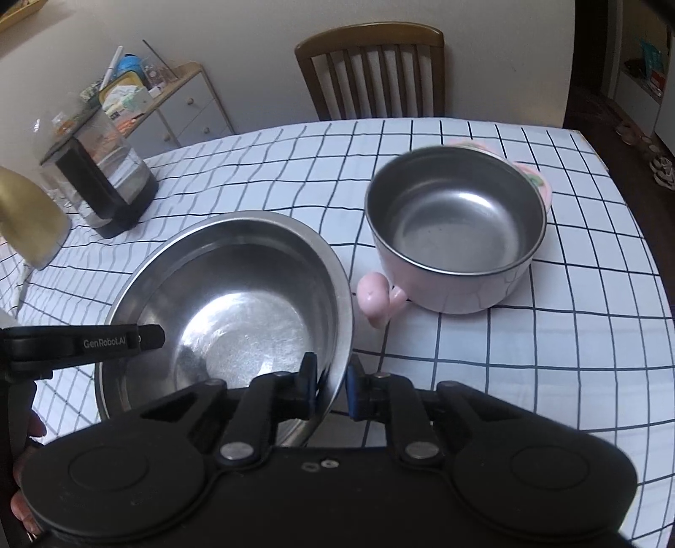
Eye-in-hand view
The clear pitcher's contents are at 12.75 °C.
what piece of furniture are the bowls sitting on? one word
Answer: Table
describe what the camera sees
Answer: A black gripper is at a large steel basin on a table with a checked cloth, with a pink steel-lined bowl, a clear pitcher and a gold jug also on the table and a wooden chair behind it.
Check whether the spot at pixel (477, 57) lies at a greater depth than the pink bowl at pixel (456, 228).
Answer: yes
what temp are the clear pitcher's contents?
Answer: 12.75 °C
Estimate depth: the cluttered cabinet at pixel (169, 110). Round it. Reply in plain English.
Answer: Looks like 0.79 metres.
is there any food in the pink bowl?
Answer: No, the pink bowl is empty.
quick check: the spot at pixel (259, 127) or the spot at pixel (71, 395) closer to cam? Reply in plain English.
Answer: The spot at pixel (71, 395).
